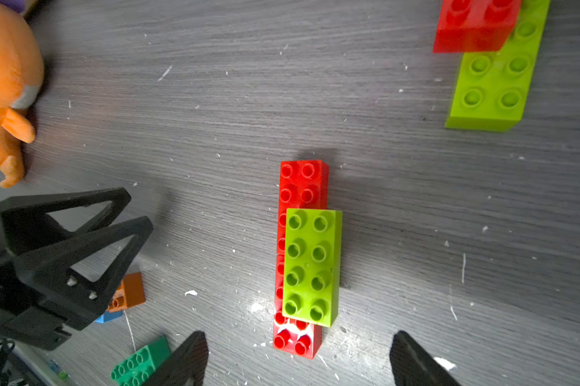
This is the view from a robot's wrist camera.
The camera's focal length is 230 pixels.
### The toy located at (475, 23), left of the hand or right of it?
right

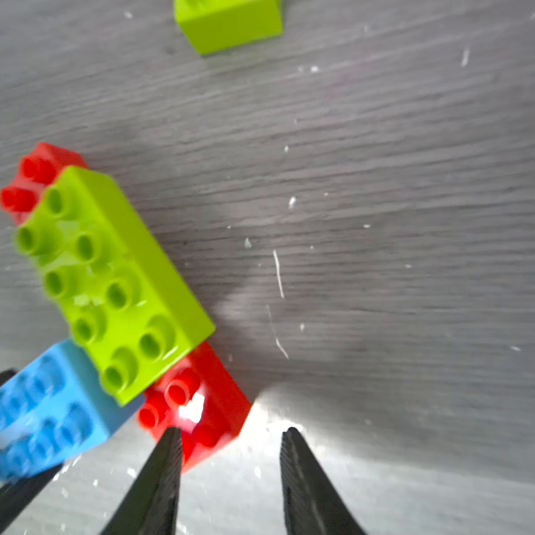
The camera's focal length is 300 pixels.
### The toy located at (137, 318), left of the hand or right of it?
left

